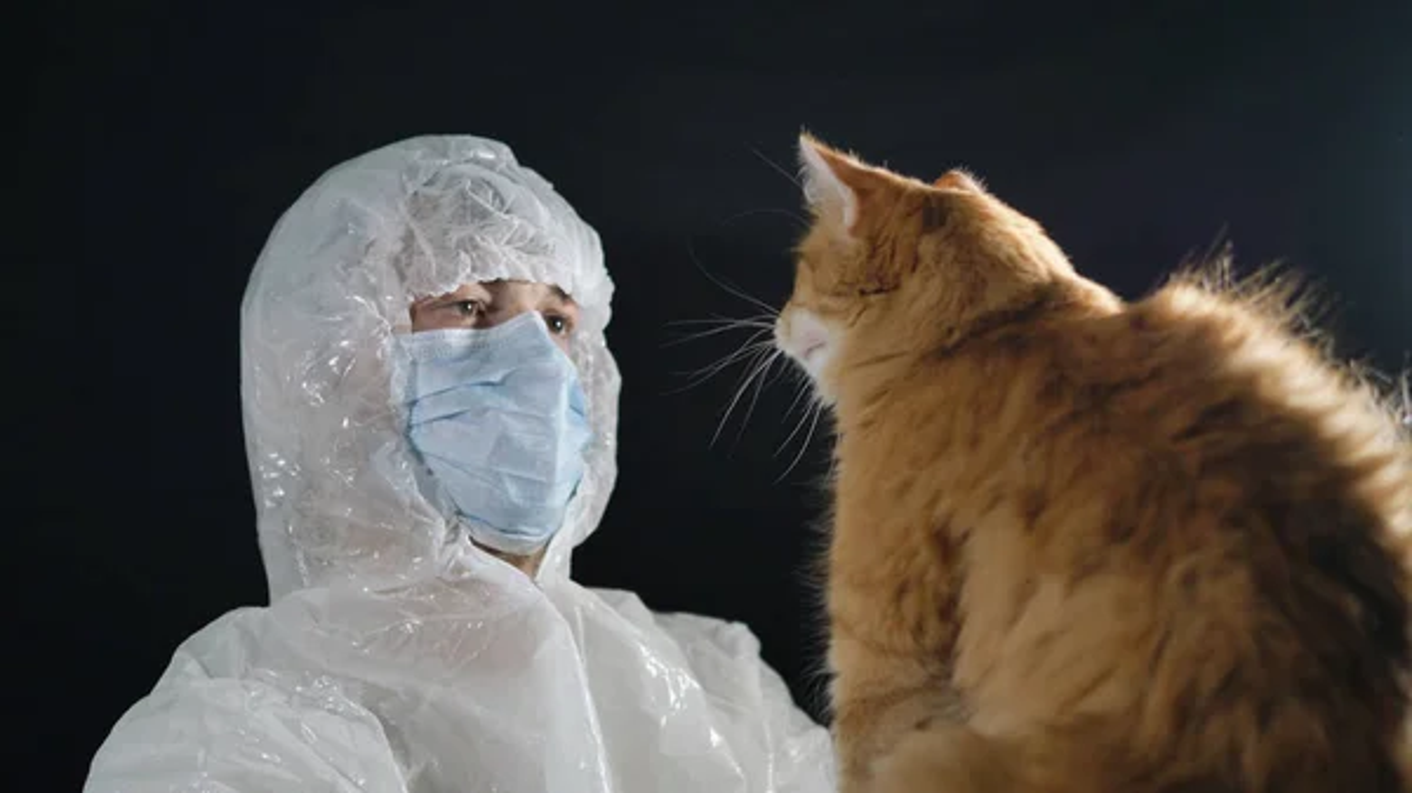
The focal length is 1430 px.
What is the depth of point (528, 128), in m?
1.027
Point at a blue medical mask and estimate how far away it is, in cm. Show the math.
Pixel: (500, 427)
Edge pixels: (469, 330), (535, 549)
Apparent span = sqrt((535 - 469)**2 + (549 - 330)**2) = 229 px
True span ~ 13.5 cm
Depth = focal length * true span / apparent span = 1430 * 13.5 / 229 = 84.3 cm
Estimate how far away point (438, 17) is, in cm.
99.9
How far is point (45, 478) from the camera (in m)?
0.900
